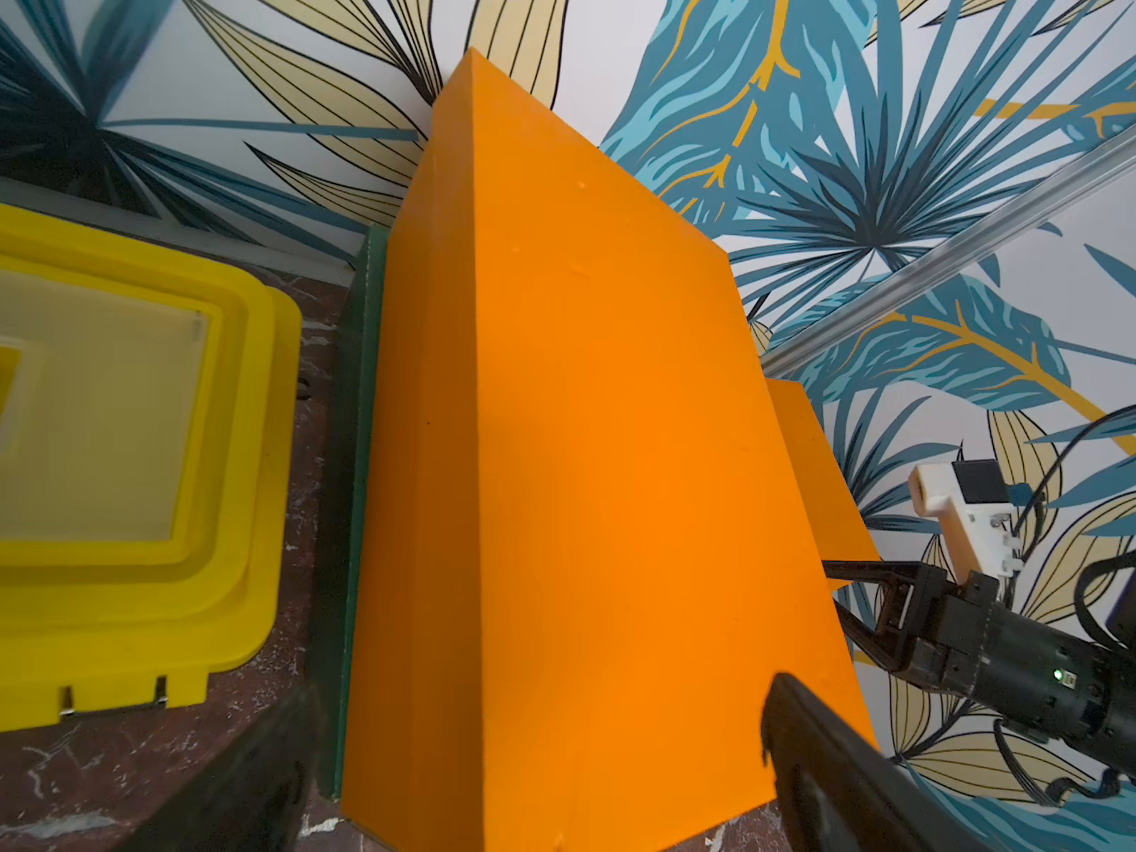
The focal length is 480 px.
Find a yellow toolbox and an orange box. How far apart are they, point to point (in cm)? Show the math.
Yellow toolbox: at (83, 365), depth ≈ 17.8 cm
Orange box: at (594, 596), depth ≈ 19.0 cm
Offset across the image ≈ 21.0 cm
Depth offset = 19.0 − 17.8 = 1.2 cm
Total distance = √(offset across the image² + depth offset²) = √(21.0² + 1.2²) = 21.0 cm
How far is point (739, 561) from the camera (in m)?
0.253
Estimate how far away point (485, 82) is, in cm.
26.0
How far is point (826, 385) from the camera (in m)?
0.780
